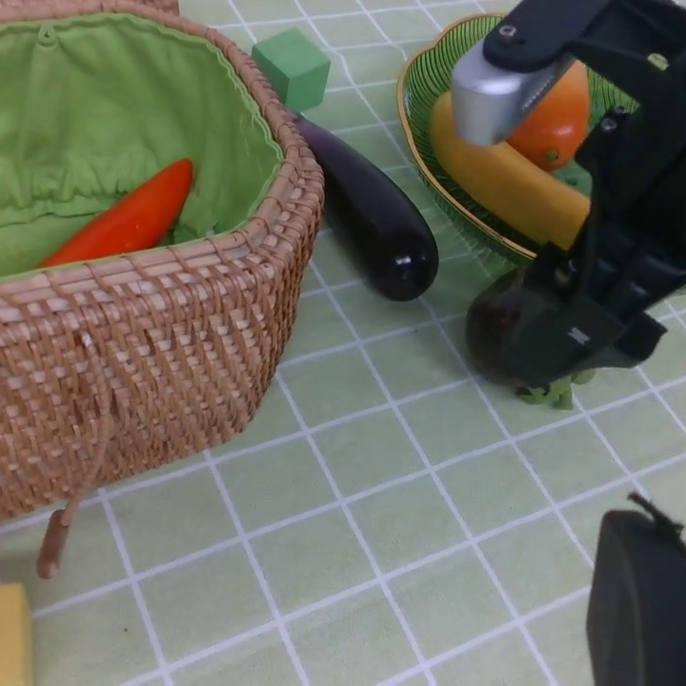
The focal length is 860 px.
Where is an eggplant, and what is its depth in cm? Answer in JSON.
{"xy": [370, 214], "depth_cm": 46.4}
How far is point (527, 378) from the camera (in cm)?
41.6
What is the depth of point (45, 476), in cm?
34.2
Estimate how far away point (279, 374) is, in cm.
43.0
